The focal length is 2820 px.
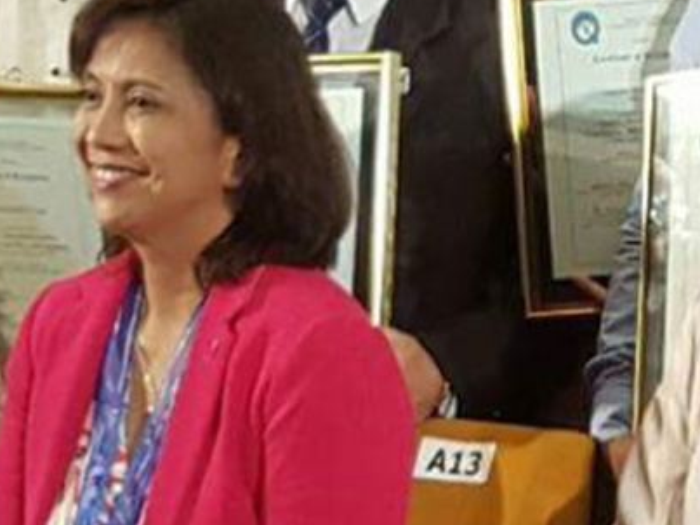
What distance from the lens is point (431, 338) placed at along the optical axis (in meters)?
3.18

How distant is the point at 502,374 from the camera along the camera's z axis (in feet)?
10.6

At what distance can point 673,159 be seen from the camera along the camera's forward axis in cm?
296

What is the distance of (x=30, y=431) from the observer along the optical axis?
110 inches

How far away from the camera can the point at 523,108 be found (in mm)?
3171

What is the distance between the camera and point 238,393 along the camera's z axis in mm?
2656

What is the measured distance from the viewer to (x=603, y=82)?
10.4ft

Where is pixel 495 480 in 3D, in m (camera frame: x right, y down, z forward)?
(0.15, 0.23, 3.00)

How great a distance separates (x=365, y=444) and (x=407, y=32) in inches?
28.6

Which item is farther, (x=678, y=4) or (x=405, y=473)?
(x=678, y=4)

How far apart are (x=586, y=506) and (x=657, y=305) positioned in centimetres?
23

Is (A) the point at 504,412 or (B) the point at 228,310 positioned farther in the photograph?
(A) the point at 504,412

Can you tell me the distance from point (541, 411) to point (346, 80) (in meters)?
0.52

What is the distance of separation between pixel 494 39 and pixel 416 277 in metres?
0.29

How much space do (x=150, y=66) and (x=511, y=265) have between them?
64 centimetres

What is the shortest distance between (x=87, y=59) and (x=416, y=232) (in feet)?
1.71

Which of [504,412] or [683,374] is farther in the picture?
[504,412]

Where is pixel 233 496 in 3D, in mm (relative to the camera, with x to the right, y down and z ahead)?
(-109, 219, 2651)

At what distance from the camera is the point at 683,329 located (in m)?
2.67

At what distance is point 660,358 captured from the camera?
2.96 meters

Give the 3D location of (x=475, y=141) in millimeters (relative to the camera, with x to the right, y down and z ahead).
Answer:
(141, -136, 3184)
